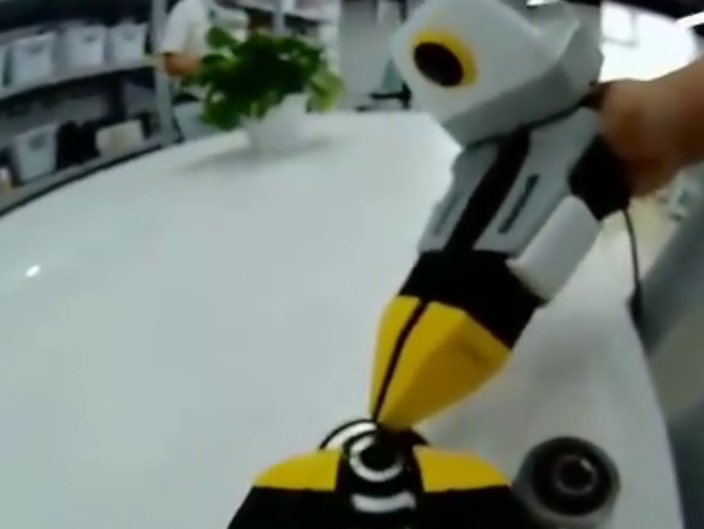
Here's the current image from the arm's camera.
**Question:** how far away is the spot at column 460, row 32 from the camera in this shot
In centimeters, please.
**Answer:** around 11 centimeters

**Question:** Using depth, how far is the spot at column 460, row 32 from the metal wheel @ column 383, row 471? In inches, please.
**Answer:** around 6 inches

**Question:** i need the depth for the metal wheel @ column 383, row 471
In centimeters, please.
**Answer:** around 11 centimeters

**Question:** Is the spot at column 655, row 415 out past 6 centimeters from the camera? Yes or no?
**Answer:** yes

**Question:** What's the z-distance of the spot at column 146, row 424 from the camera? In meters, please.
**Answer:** around 0.15 meters

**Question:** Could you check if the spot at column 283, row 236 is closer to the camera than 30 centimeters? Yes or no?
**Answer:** no

